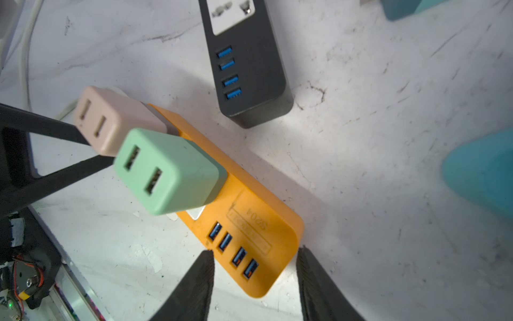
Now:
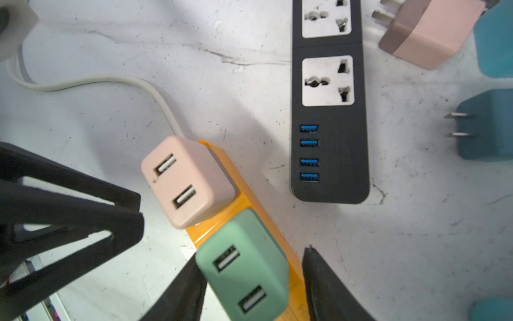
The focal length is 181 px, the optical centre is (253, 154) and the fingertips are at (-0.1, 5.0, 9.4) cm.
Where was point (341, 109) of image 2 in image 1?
[245, 22]
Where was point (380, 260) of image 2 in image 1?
[334, 155]
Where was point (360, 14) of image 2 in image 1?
out of view
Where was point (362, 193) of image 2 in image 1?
[280, 84]
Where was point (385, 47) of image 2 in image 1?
out of view
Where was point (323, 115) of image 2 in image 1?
[232, 34]
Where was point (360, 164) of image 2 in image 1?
[272, 61]
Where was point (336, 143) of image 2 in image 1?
[248, 53]
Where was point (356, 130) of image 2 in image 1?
[262, 33]
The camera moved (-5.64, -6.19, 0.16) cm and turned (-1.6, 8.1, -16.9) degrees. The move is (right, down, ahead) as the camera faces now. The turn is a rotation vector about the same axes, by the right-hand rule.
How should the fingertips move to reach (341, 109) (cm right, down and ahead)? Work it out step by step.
Same point in image 1: (245, 22)
Lens distortion: small
Without the rotation = (245, 22) rotated by (1.6, -8.1, 16.9) degrees = (260, 14)
Shift in y = 14 − 109 = -95 px
Pixels from centre = 14 − 154 = -140 px
Depth = (focal length × move down − pixels from centre × move ahead) ÷ shift = (181 × (-6.19) − (-140) × 0.16) ÷ (-95) = (-1120.39 − (-22.4)) ÷ (-95) = -1097.99 ÷ (-95) = 11.6 cm
Right of the camera ≈ 5.6 cm
Down from the camera ≈ -2.7 cm
Offset = (right, down, depth) − fingertips = (5.6, -2.7, 11.6) − (-0.1, 5.0, 9.4) = (5.7, -7.7, 2.2) cm
Is that point where the fingertips would close? no
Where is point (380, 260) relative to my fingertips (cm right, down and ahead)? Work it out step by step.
Same point in image 1: (334, 155)
Lens distortion: small
Without the rotation = (334, 155) rotated by (1.6, -8.1, 16.9) degrees = (302, 169)
Shift in y = 169 − 260 = -91 px
Pixels from centre = 169 − 154 = 15 px
Depth = (focal length × move down − pixels from centre × move ahead) ÷ shift = (181 × (-6.19) − 15 × 0.16) ÷ (-91) = (-1120.39 − 2.4) ÷ (-91) = -1122.79 ÷ (-91) = 12.3 cm
Right of the camera ≈ 8.7 cm
Down from the camera ≈ 6.7 cm
Offset = (right, down, depth) − fingertips = (8.7, 6.7, 12.3) − (-0.1, 5.0, 9.4) = (8.8, 1.7, 2.9) cm
Is that point where the fingertips would close? no
